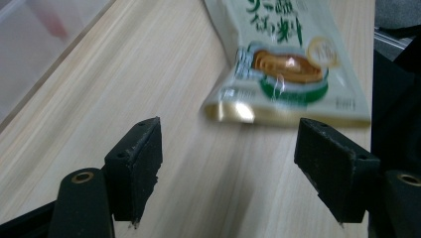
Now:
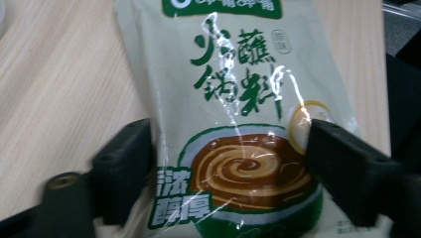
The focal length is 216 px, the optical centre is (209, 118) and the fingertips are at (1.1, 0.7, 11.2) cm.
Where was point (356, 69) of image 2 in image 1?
[353, 41]
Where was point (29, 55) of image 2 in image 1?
[142, 1]
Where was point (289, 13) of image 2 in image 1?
out of view
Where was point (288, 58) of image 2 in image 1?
[305, 15]
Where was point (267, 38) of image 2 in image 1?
[293, 2]
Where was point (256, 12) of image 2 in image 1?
out of view
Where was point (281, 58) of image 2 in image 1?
[301, 14]
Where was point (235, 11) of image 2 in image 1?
out of view
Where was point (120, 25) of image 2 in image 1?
out of view
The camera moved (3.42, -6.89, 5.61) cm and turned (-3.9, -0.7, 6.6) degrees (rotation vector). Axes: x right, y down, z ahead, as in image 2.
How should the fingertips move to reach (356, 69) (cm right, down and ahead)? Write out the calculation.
Match in image 1: (353, 41)
Lens distortion: small
Without the rotation = (353, 41) rotated by (3.9, 0.7, -6.6) degrees = (350, 6)
Shift in y = 6 − 69 = -63 px
Pixels from centre = 6 − 118 = -112 px
Depth = (focal length × move down − pixels from centre × move ahead) ÷ shift = (216 × (-6.89) − (-112) × 5.61) ÷ (-63) = (-1488.24 − (-628.32)) ÷ (-63) = -859.92 ÷ (-63) = 13.6 cm
Right of the camera ≈ 9.4 cm
Down from the camera ≈ -3.1 cm
From the fingertips = (right, down, depth) − fingertips = (9.4, -3.1, 13.6) − (1.1, 0.7, 11.2) = (8.3, -3.8, 2.4) cm
Is that point where the fingertips would close? no
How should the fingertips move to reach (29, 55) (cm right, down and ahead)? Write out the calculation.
Match in image 1: (142, 1)
Lens distortion: small
Without the rotation = (142, 1) rotated by (3.9, 0.7, -6.6) degrees = (128, -9)
Shift in x = 128 − 29 = 99 px
Pixels from centre = 128 − 209 = -81 px
Depth = (focal length × move right − pixels from centre × move ahead) ÷ shift = (216 × 3.42 − (-81) × 5.61) ÷ 99 = (738.72 − (-454.41)) ÷ 99 = 1193.13 ÷ 99 = 12.1 cm
Right of the camera = (x − centre x) × depth ÷ focal length = (29 − 209) × 12.1 ÷ 216 = -10.1 cm
Down from the camera = (y − centre y) × depth ÷ focal length = (55 − 118) × 12.1 ÷ 216 = -3.5 cm
From the fingertips = (right, down, depth) − fingertips = (-10.1, -3.5, 12.1) − (1.1, 0.7, 11.2) = (-11.2, -4.2, 0.9) cm
Is that point where the fingertips would close? no
